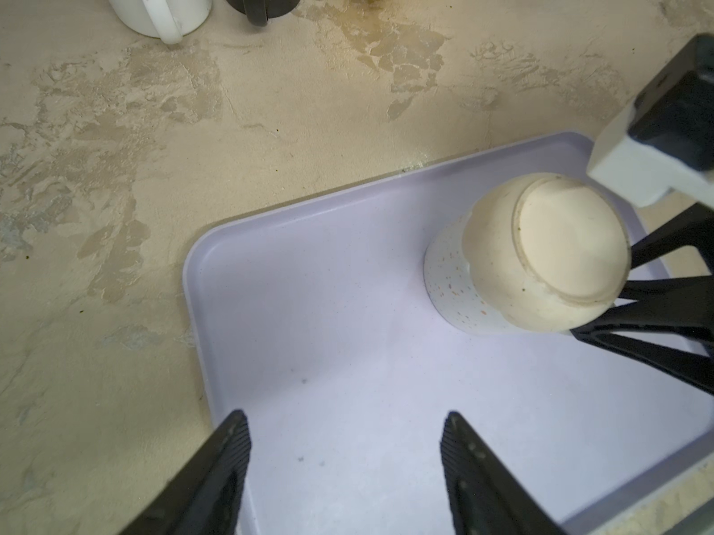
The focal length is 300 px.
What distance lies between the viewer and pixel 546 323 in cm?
16.2

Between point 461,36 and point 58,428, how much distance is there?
0.456 m

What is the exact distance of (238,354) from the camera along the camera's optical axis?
0.684 ft

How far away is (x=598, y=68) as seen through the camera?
33.2 centimetres

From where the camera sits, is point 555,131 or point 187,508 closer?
point 187,508

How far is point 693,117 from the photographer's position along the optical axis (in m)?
0.100

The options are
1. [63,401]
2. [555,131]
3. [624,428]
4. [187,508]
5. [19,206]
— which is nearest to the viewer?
[187,508]

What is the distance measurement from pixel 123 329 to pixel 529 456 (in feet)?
0.985

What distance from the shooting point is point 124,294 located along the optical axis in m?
0.208

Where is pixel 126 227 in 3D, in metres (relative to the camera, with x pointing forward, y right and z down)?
(0.218, -0.172, -0.028)

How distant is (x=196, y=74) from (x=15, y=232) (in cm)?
17.7

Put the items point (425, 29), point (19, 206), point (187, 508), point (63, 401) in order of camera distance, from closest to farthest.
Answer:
point (187, 508)
point (63, 401)
point (19, 206)
point (425, 29)

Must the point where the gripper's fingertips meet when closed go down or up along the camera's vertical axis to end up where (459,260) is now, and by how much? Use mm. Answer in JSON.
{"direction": "up", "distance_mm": 52}

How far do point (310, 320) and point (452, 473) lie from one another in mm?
147

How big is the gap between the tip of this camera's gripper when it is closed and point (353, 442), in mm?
130

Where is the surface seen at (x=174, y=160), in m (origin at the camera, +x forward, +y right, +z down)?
(0.235, -0.147, -0.081)

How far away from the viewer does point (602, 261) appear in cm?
16.2

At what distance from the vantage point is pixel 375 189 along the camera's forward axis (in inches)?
9.71

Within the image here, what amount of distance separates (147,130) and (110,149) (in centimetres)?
3.1

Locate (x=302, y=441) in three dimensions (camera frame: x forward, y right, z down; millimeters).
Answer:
(204, -37, 109)

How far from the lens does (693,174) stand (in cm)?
10.9

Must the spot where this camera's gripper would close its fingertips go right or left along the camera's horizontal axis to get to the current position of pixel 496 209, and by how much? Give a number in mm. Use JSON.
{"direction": "right", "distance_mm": 80}

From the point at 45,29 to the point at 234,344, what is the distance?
0.303m

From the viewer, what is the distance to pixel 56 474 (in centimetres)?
18.1

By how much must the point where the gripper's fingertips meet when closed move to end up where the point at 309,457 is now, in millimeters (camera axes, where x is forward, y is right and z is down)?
(107, -28, 70)

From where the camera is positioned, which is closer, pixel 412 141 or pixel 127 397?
pixel 127 397
